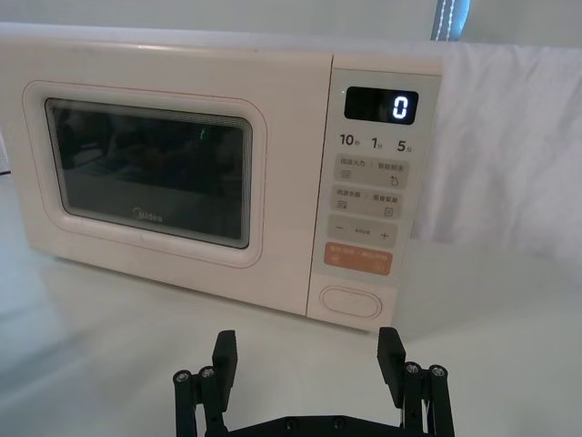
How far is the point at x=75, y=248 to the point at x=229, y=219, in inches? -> 8.1 in
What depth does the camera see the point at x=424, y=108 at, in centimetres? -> 26.0 cm
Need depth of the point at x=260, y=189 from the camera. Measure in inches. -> 12.6 in
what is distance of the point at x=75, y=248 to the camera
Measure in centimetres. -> 41.2 cm
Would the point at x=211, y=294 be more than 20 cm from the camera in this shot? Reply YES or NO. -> YES
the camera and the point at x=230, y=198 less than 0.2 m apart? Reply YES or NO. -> NO
